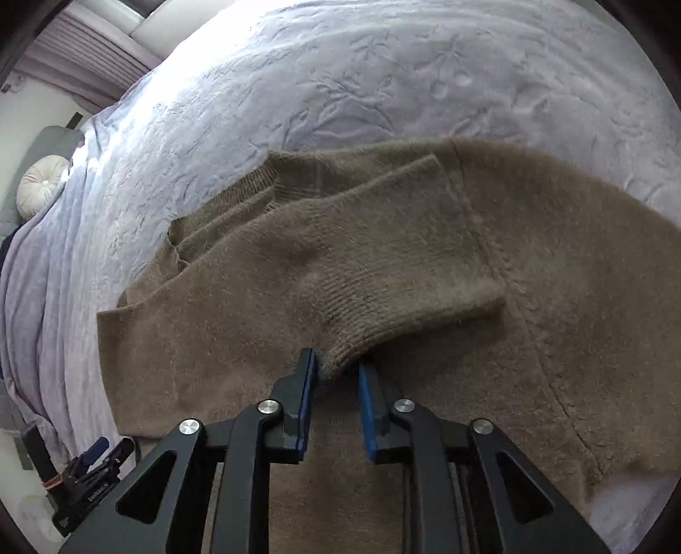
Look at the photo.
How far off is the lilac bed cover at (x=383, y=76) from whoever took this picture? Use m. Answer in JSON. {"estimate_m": 0.158}
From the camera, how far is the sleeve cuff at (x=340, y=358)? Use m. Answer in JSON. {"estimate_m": 0.103}
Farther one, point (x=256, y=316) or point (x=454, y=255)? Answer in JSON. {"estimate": "point (x=256, y=316)"}
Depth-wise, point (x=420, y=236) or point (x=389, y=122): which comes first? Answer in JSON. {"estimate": "point (x=420, y=236)"}
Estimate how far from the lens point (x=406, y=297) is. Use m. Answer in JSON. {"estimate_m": 0.106}
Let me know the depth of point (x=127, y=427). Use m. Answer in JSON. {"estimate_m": 0.164}
